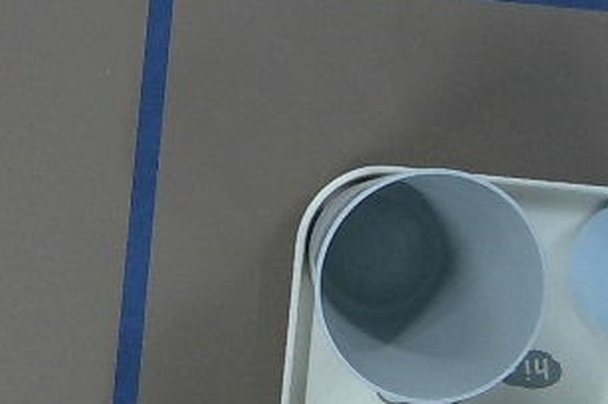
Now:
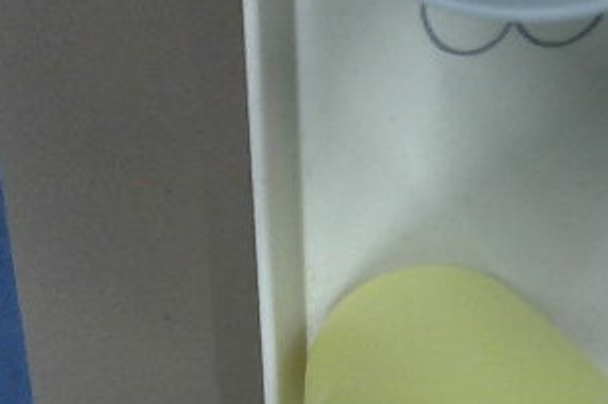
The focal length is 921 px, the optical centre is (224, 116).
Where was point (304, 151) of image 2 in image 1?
out of view
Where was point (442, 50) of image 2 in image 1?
[382, 401]
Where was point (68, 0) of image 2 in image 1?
[191, 345]
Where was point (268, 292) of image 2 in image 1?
out of view
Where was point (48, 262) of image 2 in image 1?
out of view
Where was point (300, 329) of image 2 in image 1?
out of view
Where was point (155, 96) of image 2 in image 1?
[227, 403]
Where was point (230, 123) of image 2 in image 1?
out of view
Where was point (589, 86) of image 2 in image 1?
out of view
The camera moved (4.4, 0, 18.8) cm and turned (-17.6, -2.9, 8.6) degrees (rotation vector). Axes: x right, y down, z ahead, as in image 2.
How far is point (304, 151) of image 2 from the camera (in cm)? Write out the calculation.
In image 1: out of view, so can't triangulate
Depth ≈ 20.6 cm
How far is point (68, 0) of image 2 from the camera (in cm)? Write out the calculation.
In image 1: (191, 345)
Lens distortion: small
Without the rotation = (191, 345) rotated by (17.6, 2.9, -8.6) degrees = (251, 57)
Parallax in x = 251 − 68 = 183 px
Pixels from centre = 251 − 224 = 27 px
Depth = (focal length × move right − pixels from centre × move ahead) / parallax = (921 × 4.4 − 27 × 18.8) / 183 = (4052.4 − 507.6) / 183 = 3544.8 / 183 = 19.4 cm
